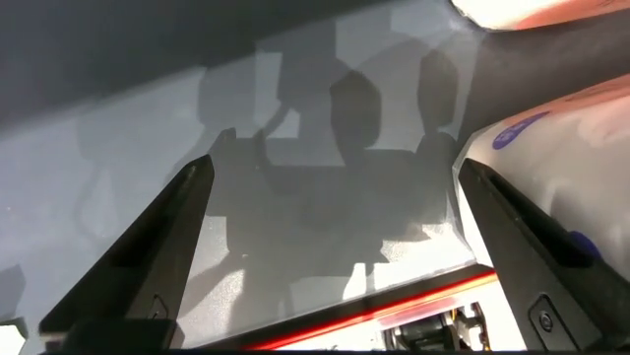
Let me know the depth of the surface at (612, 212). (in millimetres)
about 78 mm
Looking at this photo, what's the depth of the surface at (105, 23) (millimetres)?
about 167 mm
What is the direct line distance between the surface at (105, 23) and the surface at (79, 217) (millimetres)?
about 101 mm
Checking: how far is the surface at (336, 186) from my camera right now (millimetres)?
about 164 mm
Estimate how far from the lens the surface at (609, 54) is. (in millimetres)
about 156 mm
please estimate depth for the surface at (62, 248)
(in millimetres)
about 169 mm
